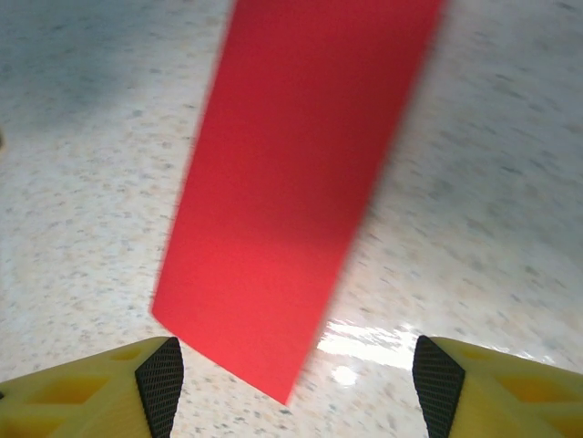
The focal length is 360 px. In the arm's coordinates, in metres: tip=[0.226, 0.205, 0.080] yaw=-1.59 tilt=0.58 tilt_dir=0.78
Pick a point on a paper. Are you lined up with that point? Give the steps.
Paper: pixel (301, 182)
Going straight down, the gripper lands at: (367, 289)
Error right in the picture ≈ -0.031 m
Error up in the picture ≈ 0.048 m
Picture right, in the arm's axes = (cos(yaw), sin(yaw)) = (cos(-1.59), sin(-1.59)) = (-0.019, -1.000)
Picture up, in the arm's axes = (-sin(yaw), cos(yaw)) = (1.000, -0.019)
Move = error right × picture right + error up × picture up = -0.031 × (-0.019, -1.000) + 0.048 × (1.000, -0.019) = (0.049, 0.030) m
New position = tip + move = (0.226, 0.205) + (0.049, 0.030) = (0.275, 0.235) m
Length of the move = √(0.049² + 0.030²) = 0.057 m
Lined up (within 0.02 m)? 0.057 ≥ 0.02, so no
